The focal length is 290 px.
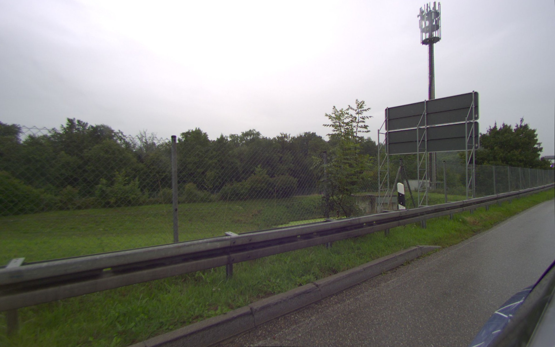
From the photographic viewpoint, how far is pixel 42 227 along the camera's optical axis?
30084 millimetres

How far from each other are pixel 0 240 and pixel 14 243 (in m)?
1.54

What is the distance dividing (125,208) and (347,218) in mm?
34251

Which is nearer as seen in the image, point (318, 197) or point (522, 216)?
point (318, 197)

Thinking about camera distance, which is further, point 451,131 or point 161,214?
point 161,214

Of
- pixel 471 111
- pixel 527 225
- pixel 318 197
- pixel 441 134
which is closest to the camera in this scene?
pixel 318 197

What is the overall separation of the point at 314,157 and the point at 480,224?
6452 mm

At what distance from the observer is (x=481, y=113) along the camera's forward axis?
517 inches

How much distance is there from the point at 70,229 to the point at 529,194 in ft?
130

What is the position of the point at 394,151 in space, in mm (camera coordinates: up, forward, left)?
(1020, 16592, -6999)

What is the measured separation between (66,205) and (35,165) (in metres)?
21.4

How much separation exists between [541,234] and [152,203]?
40.7 m

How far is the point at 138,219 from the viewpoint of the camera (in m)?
35.9

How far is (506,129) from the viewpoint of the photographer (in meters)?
30.0

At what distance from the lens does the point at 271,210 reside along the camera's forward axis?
4758 centimetres

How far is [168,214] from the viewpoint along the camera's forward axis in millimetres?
38656

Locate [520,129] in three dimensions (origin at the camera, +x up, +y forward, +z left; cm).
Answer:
(412, 3044, -2620)

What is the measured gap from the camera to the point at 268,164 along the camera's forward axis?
75.3 meters

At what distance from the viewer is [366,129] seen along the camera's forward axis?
5657mm

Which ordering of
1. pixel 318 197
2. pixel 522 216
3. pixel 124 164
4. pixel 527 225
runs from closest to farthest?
pixel 318 197, pixel 527 225, pixel 522 216, pixel 124 164

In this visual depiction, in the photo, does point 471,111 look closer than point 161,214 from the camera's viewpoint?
Yes

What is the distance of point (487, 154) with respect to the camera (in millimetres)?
30596

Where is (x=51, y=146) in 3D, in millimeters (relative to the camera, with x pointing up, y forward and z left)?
(4589, 56664, 43835)
